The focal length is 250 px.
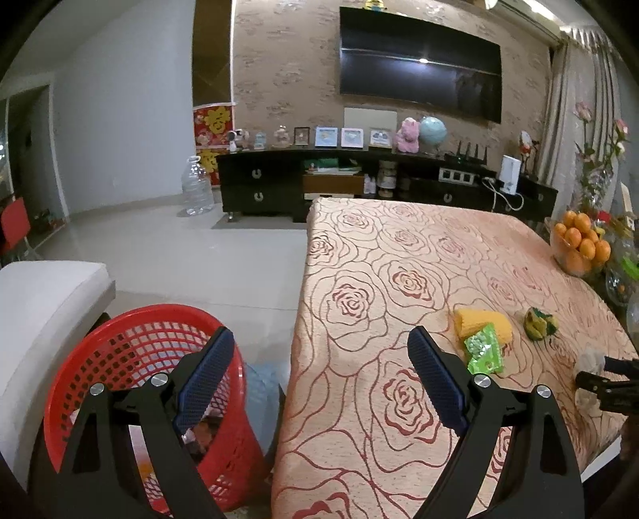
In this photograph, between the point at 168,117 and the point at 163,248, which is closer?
the point at 163,248

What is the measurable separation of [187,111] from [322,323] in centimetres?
198.8

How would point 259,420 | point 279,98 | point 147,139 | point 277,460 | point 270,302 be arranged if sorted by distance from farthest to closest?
point 147,139 → point 279,98 → point 270,302 → point 259,420 → point 277,460

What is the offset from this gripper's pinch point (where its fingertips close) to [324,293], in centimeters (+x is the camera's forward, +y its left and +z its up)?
(19.1, -0.6, -0.1)

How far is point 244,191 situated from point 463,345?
4.507 feet

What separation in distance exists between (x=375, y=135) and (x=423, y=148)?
31.9cm

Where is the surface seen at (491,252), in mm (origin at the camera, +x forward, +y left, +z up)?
(421, -354, 28)

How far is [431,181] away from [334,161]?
559 millimetres

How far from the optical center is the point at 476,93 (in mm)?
1152

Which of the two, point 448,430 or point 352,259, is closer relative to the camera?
point 448,430

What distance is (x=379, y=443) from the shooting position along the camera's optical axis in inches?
6.27

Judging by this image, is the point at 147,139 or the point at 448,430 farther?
the point at 147,139

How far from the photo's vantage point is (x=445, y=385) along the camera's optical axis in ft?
0.237

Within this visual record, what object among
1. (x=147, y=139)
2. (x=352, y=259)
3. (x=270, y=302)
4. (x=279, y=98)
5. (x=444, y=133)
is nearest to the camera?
(x=352, y=259)

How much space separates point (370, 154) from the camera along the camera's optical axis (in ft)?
4.037

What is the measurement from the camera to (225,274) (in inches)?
40.72

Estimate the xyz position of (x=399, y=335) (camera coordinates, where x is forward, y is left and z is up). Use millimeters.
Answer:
(260, -89, -78)

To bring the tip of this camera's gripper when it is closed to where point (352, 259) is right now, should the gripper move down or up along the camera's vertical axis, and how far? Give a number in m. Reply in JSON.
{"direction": "up", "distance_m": 0.044}

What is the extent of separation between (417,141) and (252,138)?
38.96 inches

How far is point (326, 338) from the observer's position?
259mm

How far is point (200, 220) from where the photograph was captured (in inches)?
60.74

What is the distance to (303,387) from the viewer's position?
0.207m

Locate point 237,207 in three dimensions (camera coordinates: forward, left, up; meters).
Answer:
(1.410, 0.500, 0.355)

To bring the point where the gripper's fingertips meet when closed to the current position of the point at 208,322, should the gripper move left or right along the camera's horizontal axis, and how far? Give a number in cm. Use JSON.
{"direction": "left", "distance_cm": 9.3}

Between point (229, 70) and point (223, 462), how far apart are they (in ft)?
6.509

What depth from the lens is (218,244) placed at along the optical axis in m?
1.260

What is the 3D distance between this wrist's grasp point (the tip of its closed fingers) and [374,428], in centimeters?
11.9
